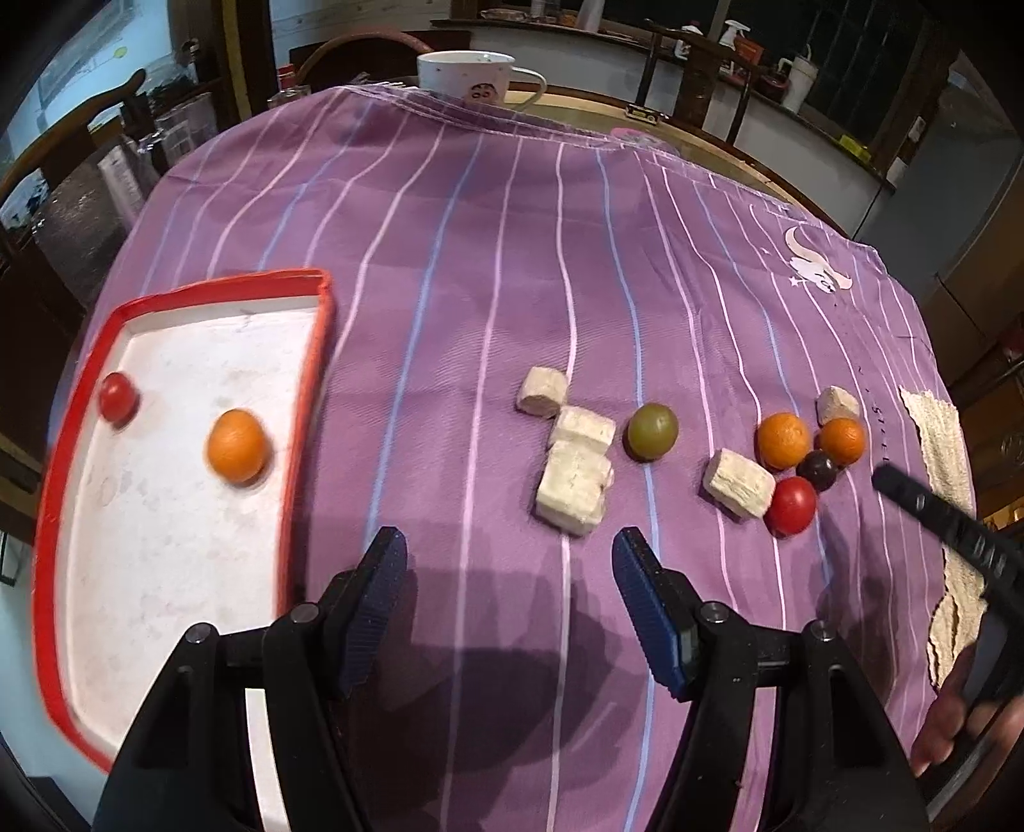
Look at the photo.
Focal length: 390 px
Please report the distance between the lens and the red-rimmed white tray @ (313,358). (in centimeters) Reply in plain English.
Seen from the camera, the red-rimmed white tray @ (313,358) lies at a depth of 16.3 cm.
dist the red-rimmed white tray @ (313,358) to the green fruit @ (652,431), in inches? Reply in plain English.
A straight line from the red-rimmed white tray @ (313,358) to the green fruit @ (652,431) would be 6.4 in long.
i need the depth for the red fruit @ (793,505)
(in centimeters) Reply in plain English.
From where the picture was taken, the red fruit @ (793,505) is about 16.5 cm away.
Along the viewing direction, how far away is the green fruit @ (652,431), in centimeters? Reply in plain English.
The distance from the camera to the green fruit @ (652,431) is 17.8 cm.
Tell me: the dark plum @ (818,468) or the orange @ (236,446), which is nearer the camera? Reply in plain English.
The nearer to the camera, of the dark plum @ (818,468) and the orange @ (236,446), is the orange.
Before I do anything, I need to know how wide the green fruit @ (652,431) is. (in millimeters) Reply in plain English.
The real width of the green fruit @ (652,431) is roughly 31 mm.
